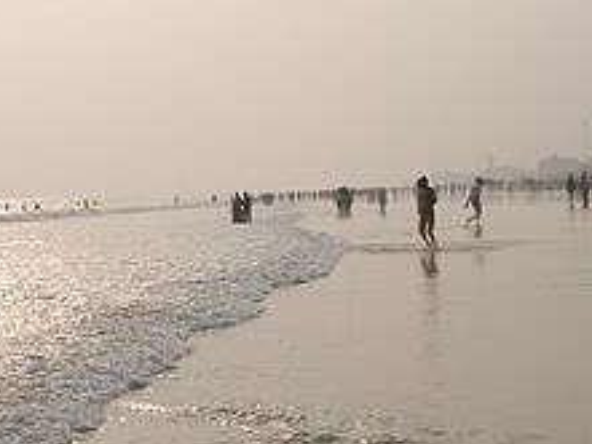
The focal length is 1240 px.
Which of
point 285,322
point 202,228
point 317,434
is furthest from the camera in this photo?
point 202,228

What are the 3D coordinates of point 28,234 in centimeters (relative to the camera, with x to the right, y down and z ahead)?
(-1402, 66, 6426)

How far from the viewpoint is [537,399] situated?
35.8 feet

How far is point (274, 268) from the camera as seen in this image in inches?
1131

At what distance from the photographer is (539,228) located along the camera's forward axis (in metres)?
49.4

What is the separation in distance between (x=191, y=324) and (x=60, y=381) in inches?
224

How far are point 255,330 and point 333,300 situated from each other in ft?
13.8

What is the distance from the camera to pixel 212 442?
9484 mm

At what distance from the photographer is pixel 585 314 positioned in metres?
17.8

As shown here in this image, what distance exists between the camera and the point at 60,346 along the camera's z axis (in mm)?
14986

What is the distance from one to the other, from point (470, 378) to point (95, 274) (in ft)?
58.2

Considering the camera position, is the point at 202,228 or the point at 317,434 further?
the point at 202,228

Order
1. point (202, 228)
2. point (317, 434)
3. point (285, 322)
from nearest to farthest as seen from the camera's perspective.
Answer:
point (317, 434), point (285, 322), point (202, 228)

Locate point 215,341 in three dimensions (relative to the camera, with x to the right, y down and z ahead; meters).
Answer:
(-1.07, 1.57, 16.47)

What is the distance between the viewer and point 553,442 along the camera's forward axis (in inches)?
358

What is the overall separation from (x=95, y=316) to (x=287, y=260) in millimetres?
13395

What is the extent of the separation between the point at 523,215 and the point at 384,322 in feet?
169

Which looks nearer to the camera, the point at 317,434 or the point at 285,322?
the point at 317,434

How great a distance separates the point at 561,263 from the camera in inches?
1126

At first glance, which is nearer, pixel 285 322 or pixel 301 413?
pixel 301 413

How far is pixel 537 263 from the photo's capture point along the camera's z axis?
29.0 metres

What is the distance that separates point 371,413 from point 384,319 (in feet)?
25.0

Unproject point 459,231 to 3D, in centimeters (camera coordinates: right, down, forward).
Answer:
(612, 37, 5013)
